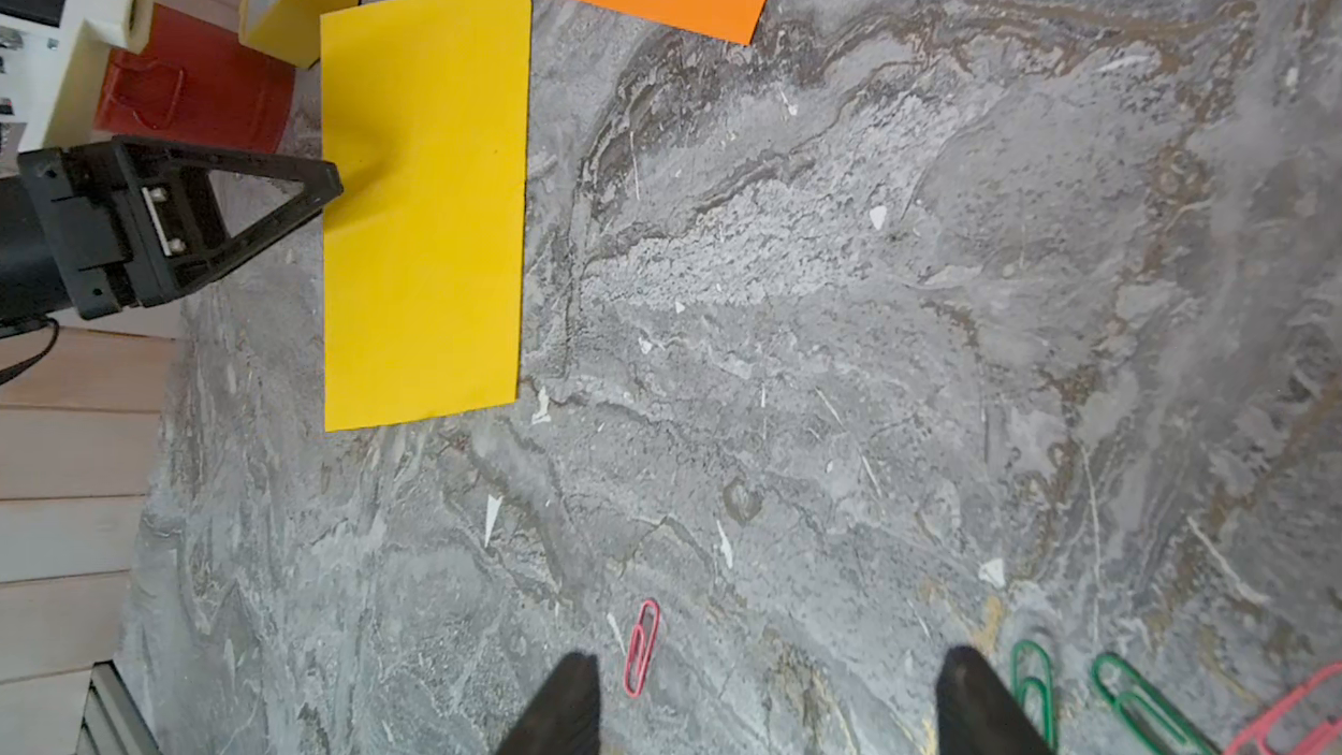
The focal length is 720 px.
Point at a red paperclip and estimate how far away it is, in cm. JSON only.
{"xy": [639, 642], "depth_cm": 22.9}
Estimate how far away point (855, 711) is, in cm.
17.9
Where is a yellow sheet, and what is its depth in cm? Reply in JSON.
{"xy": [424, 60], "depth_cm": 37.7}
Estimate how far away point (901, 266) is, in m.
0.191
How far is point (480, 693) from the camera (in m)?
0.278
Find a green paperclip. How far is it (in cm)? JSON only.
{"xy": [1176, 727], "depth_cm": 13.7}
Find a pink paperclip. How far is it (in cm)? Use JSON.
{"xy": [1333, 727], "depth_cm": 12.3}
